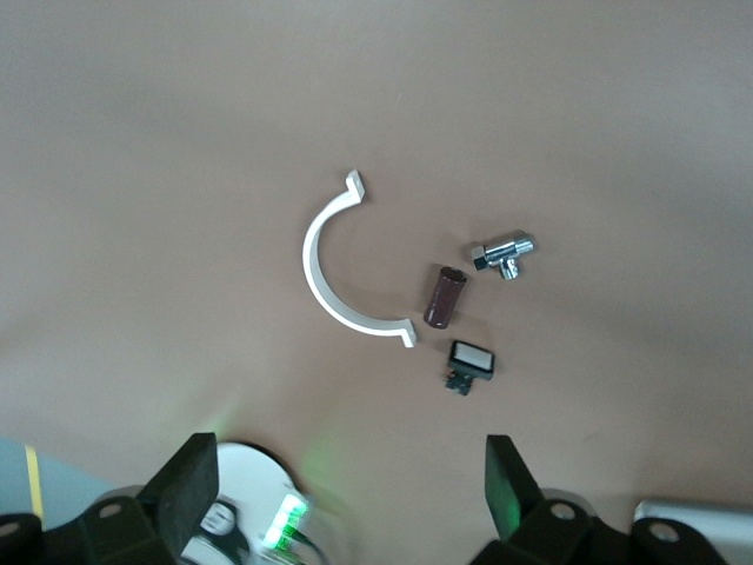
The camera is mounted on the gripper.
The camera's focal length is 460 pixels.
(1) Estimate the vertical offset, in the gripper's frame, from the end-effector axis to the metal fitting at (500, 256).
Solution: up by 6.8 centimeters
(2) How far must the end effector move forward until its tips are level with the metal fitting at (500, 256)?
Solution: 28.9 centimeters
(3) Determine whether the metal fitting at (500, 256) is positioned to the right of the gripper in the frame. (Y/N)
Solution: Y
